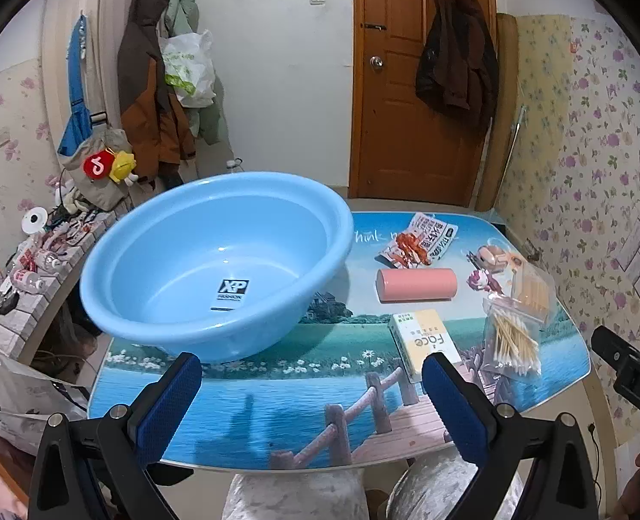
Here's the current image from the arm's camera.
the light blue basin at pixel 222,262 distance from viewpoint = 12.9 in
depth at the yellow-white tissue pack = 8.2 in
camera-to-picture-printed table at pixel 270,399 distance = 7.5 in
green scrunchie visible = no
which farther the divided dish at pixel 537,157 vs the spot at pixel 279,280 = no divided dish in this image
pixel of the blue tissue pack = not in frame
